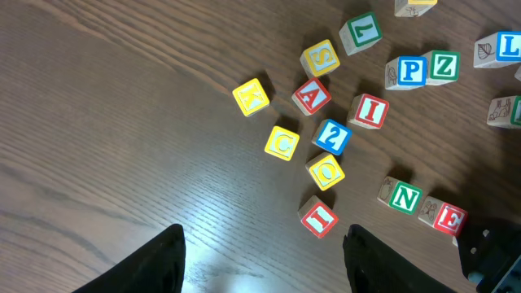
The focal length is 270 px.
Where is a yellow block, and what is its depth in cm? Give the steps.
Position in the image: (250, 96)
Endpoints: (244, 84), (258, 110)
Size in pixels = √((258 - 244)² + (110 - 84)²) = 30 px
True size ≈ 3.0 cm
Distance = focal length · true size / size in pixels = 270 · 3.0 / 30 = 27.0 cm
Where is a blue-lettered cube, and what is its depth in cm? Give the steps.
Position in the image: (334, 134)
Endpoints: (318, 129), (346, 143)
Size in pixels = √((346 - 318)² + (143 - 129)²) = 31 px
True size ≈ 3.3 cm
Distance = focal length · true size / size in pixels = 270 · 3.3 / 31 = 28.7 cm
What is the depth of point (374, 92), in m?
0.304
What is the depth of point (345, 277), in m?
0.319
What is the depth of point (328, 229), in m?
0.284
